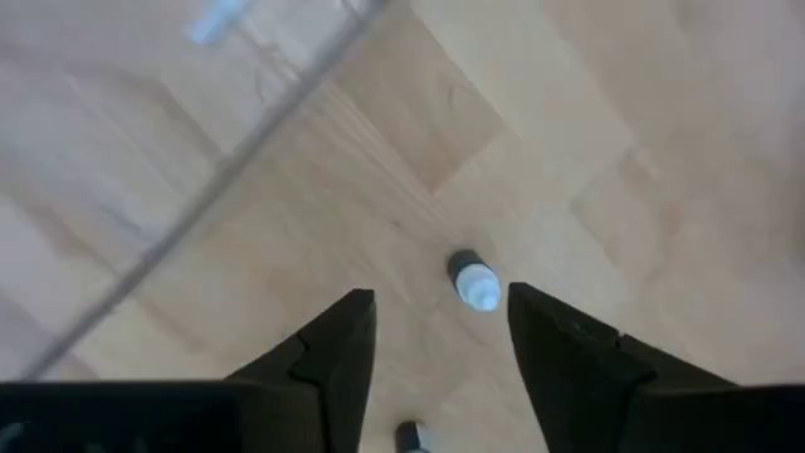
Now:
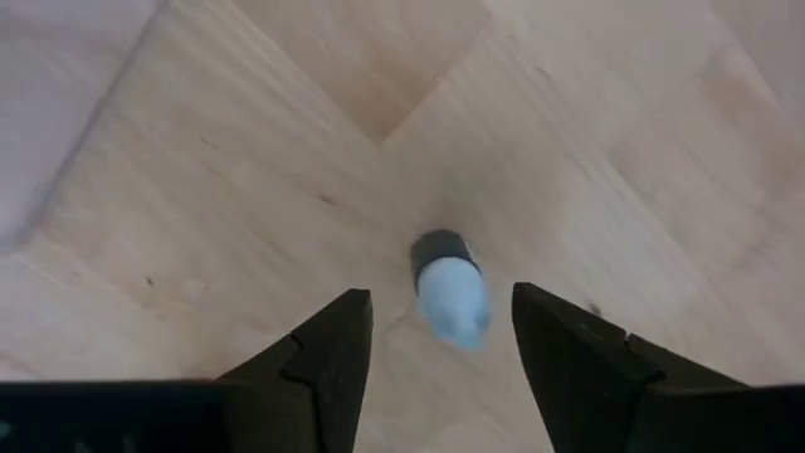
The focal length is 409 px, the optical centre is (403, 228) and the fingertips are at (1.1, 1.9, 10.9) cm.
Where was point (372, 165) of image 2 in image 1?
[428, 206]
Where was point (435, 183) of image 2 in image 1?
[466, 219]
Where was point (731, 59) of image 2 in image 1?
[637, 156]
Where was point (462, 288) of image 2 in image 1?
[482, 281]
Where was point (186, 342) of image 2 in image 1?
[286, 317]
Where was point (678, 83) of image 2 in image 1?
[607, 167]
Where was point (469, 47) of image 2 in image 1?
[490, 139]
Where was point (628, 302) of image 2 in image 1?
[582, 298]
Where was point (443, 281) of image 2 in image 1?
[471, 277]
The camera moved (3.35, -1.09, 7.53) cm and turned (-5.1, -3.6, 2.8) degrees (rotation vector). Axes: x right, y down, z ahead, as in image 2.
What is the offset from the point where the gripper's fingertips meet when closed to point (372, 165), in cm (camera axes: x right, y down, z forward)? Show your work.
Match in image 1: (428, 206)
Lens distortion: small
With the camera's turn undone = (428, 206) rotated by (5.1, 3.6, -2.8) degrees = (452, 167)
Shift in x = 452 - 372 = 80 px
Pixels from centre = 452 - 403 = 49 px
Depth = (focal length × move right - pixels from centre × move ahead) / shift = (409 × 3.35 - 49 × 7.53) / 80 = (1370.15 - 368.97) / 80 = 1001.18 / 80 = 12.5 cm
Right of the camera = (x - centre x) × depth / focal length = (372 - 403) × 12.5 / 409 = -0.9 cm
Down from the camera = (y - centre y) × depth / focal length = (165 - 228) × 12.5 / 409 = -1.9 cm
Offset = (right, down, depth) - fingertips = (-0.9, -1.9, 12.5) - (1.1, 1.9, 10.9) = (-2.0, -3.8, 1.6) cm
Between the fingers? no
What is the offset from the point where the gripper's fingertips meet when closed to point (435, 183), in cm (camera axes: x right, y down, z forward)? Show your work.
Match in image 1: (466, 219)
Lens distortion: small
With the camera's turn undone = (466, 219) rotated by (5.1, 3.6, -2.8) degrees = (492, 178)
Shift in x = 492 - 435 = 57 px
Pixels from centre = 492 - 403 = 89 px
Depth = (focal length × move right - pixels from centre × move ahead) / shift = (409 × 3.35 - 89 × 7.53) / 57 = (1370.15 - 670.17) / 57 = 699.98 / 57 = 12.3 cm
Right of the camera = (x - centre x) × depth / focal length = (435 - 403) × 12.3 / 409 = 1.0 cm
Down from the camera = (y - centre y) × depth / focal length = (183 - 228) × 12.3 / 409 = -1.4 cm
Offset = (right, down, depth) - fingertips = (1.0, -1.4, 12.3) - (1.1, 1.9, 10.9) = (-0.1, -3.3, 1.4) cm
Between the fingers? no
